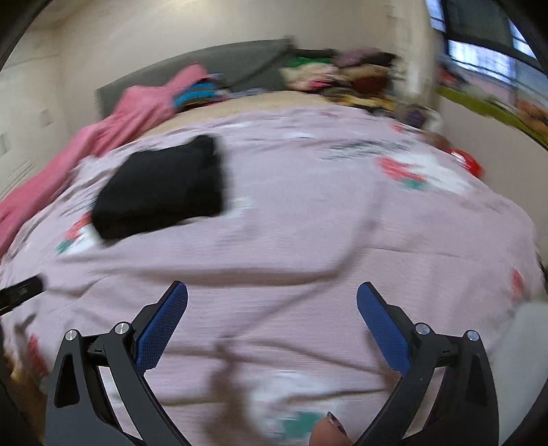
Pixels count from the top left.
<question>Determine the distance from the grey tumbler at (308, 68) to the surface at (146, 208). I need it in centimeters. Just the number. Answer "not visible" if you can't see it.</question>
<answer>not visible</answer>
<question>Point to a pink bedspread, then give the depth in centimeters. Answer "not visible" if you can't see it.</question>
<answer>(308, 223), 20 centimeters</answer>
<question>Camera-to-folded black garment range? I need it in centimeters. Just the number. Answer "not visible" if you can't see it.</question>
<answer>23</answer>
